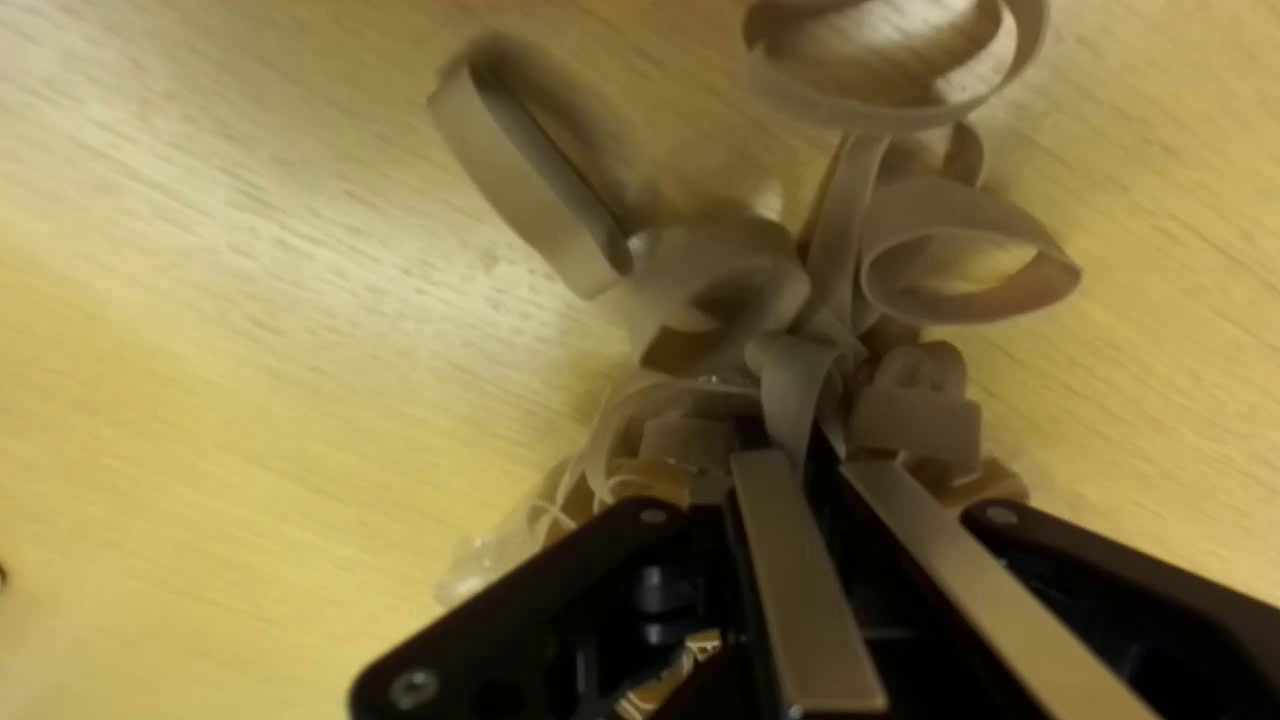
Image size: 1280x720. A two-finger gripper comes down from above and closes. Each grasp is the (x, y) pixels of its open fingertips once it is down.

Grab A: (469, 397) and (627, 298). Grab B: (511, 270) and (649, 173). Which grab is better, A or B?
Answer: B

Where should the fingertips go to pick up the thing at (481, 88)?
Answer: [[476, 229], [604, 126]]

